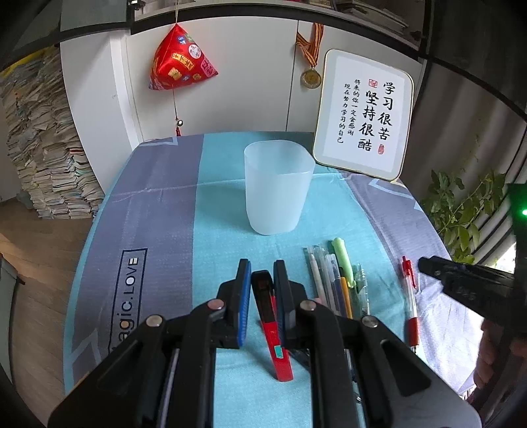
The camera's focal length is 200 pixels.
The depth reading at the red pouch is 34.5 centimetres.
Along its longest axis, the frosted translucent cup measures 11.0 centimetres.
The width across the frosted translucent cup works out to 6.7 centimetres.
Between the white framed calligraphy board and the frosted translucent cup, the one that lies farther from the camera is the white framed calligraphy board.
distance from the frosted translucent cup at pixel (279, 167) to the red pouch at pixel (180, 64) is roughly 38.3 centimetres
